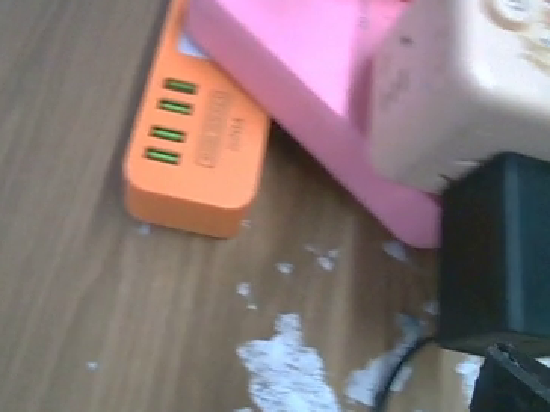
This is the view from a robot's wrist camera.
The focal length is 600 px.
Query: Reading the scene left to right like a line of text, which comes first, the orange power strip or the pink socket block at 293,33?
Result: The orange power strip
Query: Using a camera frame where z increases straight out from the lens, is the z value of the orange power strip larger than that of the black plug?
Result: Yes
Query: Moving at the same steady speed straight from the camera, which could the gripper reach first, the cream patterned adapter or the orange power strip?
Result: The cream patterned adapter
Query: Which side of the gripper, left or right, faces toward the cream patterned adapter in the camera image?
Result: Right
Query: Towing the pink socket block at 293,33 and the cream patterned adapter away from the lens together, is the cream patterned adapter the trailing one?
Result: Yes
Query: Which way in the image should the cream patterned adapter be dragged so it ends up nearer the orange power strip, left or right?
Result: Left
